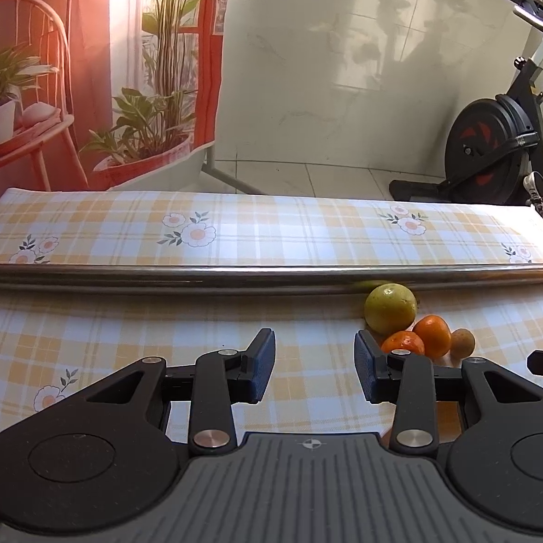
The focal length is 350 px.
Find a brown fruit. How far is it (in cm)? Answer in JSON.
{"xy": [463, 340], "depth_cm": 28.5}
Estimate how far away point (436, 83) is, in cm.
125.6
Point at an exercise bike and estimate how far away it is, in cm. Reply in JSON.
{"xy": [497, 153], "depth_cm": 102.6}
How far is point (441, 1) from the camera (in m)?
0.993
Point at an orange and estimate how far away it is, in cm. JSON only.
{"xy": [433, 329], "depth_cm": 27.4}
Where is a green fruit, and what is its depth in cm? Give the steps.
Pixel: (392, 302)
Edges: (365, 317), (415, 300)
Apparent span = √((415 − 365)² + (317 − 300)²) = 53 px
Real span ≈ 4.7 cm
Depth = focal length × real span ÷ apparent span = 350 × 4.7 ÷ 53 = 31.0 cm
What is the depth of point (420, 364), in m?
0.093
